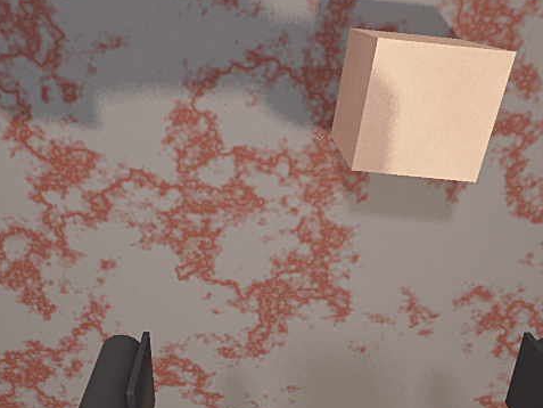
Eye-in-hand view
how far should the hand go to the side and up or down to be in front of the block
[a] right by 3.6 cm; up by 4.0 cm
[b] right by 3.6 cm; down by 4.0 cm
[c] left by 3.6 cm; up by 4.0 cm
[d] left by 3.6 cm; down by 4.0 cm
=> [a] right by 3.6 cm; up by 4.0 cm
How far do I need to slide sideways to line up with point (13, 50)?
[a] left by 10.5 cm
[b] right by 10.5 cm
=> [a] left by 10.5 cm
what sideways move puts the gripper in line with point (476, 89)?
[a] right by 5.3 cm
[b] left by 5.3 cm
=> [a] right by 5.3 cm
